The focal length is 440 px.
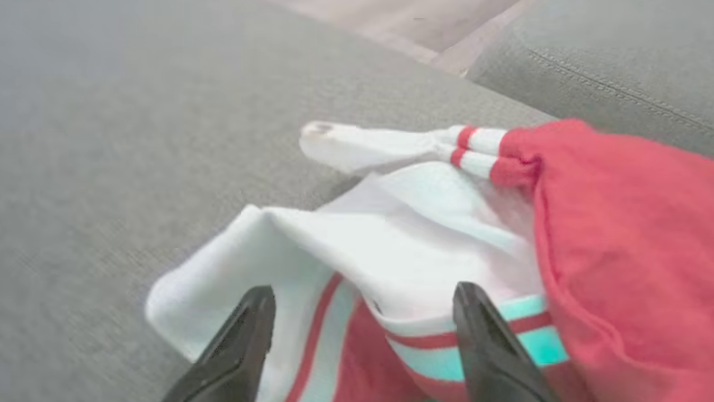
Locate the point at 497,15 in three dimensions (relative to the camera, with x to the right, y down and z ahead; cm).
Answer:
(42.8, -55.8, 142.7)

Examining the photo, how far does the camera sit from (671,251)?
0.110m

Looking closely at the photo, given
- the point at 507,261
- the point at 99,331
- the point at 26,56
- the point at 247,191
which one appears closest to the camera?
the point at 507,261

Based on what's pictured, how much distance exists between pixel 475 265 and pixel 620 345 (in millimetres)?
39

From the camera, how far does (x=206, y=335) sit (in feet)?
0.394

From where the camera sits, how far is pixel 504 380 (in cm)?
7.5

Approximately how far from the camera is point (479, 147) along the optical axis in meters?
0.131

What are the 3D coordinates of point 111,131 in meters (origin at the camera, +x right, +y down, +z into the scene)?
(-0.122, -0.034, 0.226)

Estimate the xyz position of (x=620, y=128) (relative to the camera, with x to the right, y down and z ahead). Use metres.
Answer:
(0.254, -0.070, 0.437)

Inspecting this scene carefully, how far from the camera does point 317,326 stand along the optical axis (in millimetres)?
131

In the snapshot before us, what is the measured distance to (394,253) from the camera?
4.72 inches

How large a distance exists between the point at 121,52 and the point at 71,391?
22.5 cm

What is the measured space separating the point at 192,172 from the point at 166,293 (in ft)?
0.332

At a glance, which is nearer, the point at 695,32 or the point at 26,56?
the point at 26,56

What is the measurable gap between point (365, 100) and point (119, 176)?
0.469ft

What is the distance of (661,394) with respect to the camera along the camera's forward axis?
83 mm

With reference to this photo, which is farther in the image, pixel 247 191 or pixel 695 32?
pixel 695 32

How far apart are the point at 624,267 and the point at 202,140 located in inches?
7.57

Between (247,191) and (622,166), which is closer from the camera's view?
(622,166)

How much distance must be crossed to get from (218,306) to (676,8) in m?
0.617

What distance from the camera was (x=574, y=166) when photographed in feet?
0.403

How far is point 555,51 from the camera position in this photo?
472mm

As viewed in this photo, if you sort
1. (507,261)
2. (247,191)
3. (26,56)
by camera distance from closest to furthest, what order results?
(507,261)
(247,191)
(26,56)
